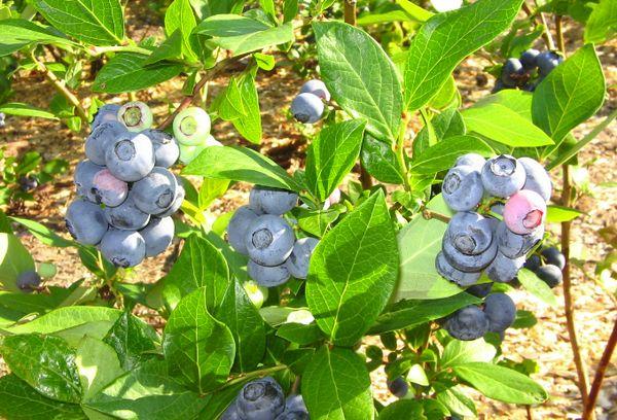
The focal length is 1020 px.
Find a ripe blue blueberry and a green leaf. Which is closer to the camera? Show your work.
Ripe blue blueberry: at (269, 240), depth ≈ 34.0 cm
Green leaf: at (354, 273), depth ≈ 30.2 cm
Depths: 30.2 < 34.0
Closer: green leaf
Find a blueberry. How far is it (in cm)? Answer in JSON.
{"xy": [468, 259], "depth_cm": 30.6}
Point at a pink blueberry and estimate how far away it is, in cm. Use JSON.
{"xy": [524, 212], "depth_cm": 29.4}
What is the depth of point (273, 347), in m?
0.349
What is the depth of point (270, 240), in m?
0.340
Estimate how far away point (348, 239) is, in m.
0.294
